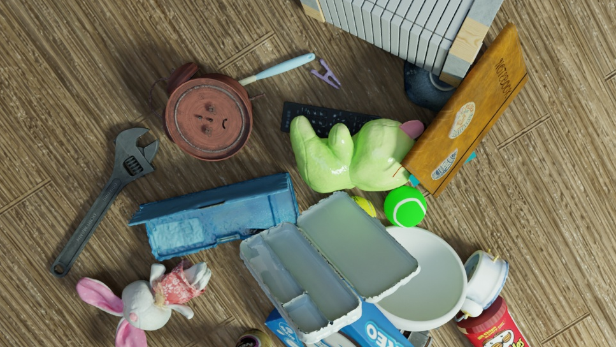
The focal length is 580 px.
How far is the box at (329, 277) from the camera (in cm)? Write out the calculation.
Endpoints: (273, 306), (384, 227)
True size ≈ 18.6 cm
Size in the image = √((384 - 273)² + (306 - 227)²) = 136 px
Distance = focal length · true size / size in the image = 580 · 18.6 / 136 = 79.3 cm
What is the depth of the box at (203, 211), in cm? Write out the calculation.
Endpoints: (128, 224), (293, 186)
True size ≈ 24.8 cm
Size in the image = √((293 - 128)² + (224 - 186)²) = 169 px
Distance = focal length · true size / size in the image = 580 · 24.8 / 169 = 85.1 cm
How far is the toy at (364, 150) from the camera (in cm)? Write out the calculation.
Endpoints: (289, 124), (424, 129)
True size ≈ 19.4 cm
Size in the image = √((424 - 289)² + (129 - 124)²) = 135 px
Distance = focal length · true size / size in the image = 580 · 19.4 / 135 = 83.3 cm
